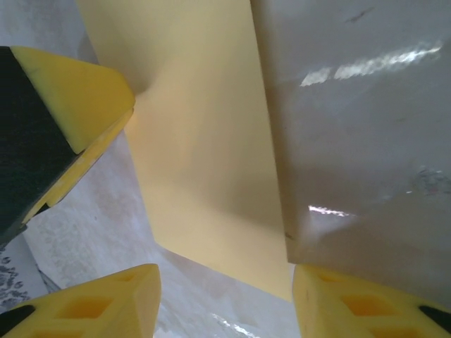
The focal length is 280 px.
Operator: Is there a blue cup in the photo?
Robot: No, there is no blue cup in view.
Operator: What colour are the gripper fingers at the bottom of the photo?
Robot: Yellow.
Operator: how far from the spot at (204, 162) are the gripper tips right now
Answer in a sentence.
Robot: The distance separating the spot at (204, 162) from the fingertips is 46 mm.
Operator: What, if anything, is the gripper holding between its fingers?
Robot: The fingers are apart and don't appear to be gripping anything, though a corner of a flat piece is right by the tip of the right finger.
